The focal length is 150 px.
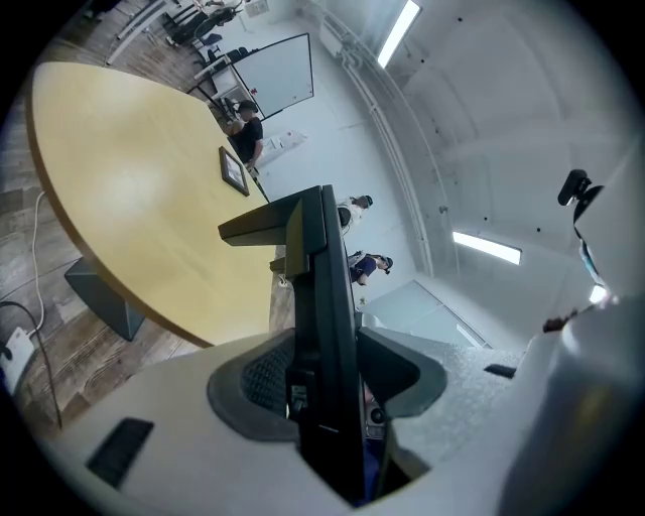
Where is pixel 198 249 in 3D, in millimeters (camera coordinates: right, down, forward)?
(-203, -11, 205)

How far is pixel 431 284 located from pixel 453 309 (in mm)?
872

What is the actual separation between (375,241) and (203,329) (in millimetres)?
3585

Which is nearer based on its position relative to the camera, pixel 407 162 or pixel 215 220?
pixel 215 220

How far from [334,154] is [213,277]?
338.7 centimetres

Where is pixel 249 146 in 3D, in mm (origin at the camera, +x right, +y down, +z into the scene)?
(-902, -1321, 1499)

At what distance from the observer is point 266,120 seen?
7.943ft

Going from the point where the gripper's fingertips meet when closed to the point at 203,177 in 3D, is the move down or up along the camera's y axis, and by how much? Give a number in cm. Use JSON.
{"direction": "up", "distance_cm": 23.0}

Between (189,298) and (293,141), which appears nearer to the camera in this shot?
(189,298)

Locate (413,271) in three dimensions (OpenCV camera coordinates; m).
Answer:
(2.399, 0.421, 3.749)

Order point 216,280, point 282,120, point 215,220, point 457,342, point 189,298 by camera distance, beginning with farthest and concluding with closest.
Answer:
point 282,120, point 457,342, point 215,220, point 216,280, point 189,298

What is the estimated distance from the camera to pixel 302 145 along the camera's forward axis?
2694 millimetres

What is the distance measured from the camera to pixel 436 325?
7.400 feet

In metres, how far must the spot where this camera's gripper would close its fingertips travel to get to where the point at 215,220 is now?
0.31

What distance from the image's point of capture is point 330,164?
2871 mm

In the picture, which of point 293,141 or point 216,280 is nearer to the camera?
point 216,280

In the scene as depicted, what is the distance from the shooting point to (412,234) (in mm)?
3465

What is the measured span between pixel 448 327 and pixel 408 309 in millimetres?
898

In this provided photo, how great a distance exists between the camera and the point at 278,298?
1840 mm

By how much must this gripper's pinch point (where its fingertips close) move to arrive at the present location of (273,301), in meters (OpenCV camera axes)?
(-0.601, 0.485, 1.587)

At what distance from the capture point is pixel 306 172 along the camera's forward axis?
2.88 m

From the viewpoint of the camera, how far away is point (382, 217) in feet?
10.83

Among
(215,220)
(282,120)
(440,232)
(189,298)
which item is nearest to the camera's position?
(189,298)

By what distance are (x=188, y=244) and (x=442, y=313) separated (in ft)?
11.32

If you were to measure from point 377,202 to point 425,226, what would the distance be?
1288mm

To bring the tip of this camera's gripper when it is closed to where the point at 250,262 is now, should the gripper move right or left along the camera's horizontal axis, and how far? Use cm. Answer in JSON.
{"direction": "left", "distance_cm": 18.4}

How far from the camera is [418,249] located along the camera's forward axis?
3570mm
